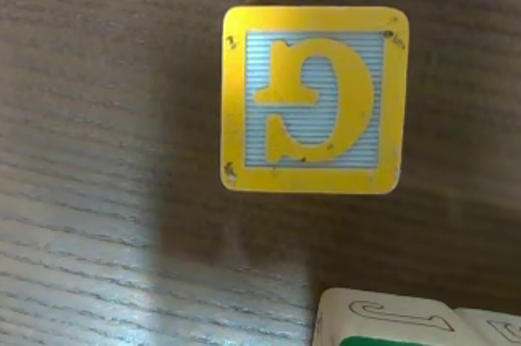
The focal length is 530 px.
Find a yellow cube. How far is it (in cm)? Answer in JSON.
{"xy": [314, 59], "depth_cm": 8.6}
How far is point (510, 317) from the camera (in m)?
0.118
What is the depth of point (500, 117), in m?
0.115
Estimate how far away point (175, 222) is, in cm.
12.3
